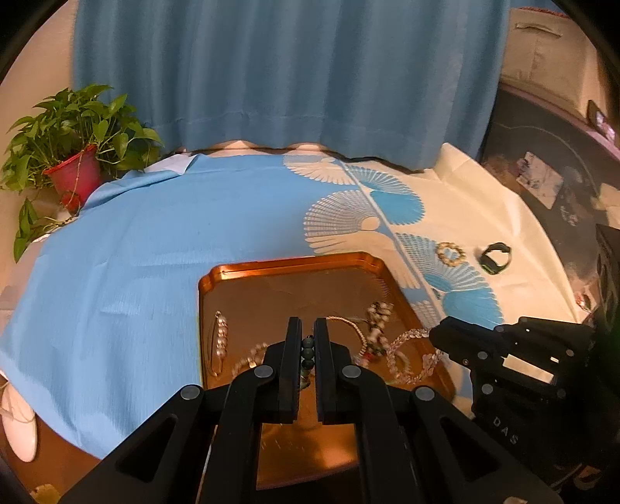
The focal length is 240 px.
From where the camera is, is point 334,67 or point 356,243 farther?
point 334,67

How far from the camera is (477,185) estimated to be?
1.876ft

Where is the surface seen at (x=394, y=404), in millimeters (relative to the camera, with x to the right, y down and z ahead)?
(27, 44, 62)

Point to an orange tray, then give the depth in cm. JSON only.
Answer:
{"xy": [291, 268], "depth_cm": 32.3}

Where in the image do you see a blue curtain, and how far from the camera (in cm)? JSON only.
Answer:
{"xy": [291, 78], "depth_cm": 46.0}

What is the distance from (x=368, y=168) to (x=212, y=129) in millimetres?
446

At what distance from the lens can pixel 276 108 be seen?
0.51 m

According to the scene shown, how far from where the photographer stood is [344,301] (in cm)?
30.0

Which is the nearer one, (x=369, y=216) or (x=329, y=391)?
(x=329, y=391)

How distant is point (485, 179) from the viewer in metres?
0.55

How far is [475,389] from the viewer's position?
94 millimetres

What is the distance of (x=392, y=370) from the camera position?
23.7 cm

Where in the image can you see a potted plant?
(74, 155)

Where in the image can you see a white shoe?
(19, 423)

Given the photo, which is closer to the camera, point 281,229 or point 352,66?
point 281,229

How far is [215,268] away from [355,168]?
48.9cm

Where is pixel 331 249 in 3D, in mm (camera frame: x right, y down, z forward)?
(35, -21, 366)

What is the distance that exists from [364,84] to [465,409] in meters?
0.67

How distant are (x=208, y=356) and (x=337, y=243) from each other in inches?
9.95

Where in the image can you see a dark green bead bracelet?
(308,354)

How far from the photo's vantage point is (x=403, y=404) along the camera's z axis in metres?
0.06

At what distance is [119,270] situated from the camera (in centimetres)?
27.8
